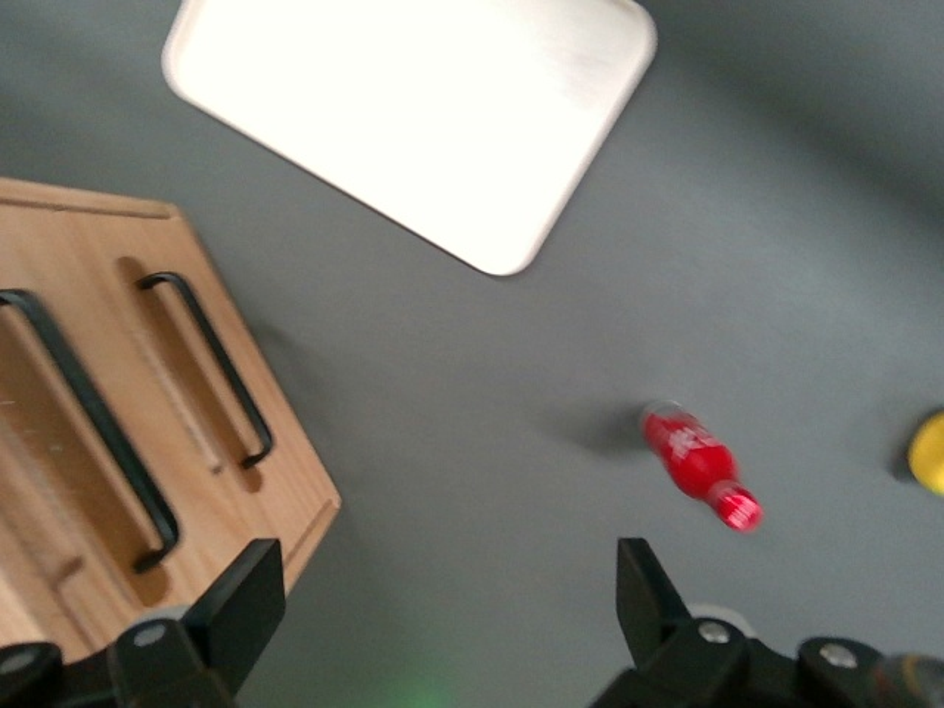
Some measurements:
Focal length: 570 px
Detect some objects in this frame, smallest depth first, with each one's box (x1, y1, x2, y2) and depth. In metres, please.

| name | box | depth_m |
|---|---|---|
| wooden cabinet | [0, 180, 339, 659] | 0.373 |
| red soda bottle | [640, 401, 763, 532] | 0.456 |
| white rectangular tray | [164, 0, 655, 274] | 0.525 |

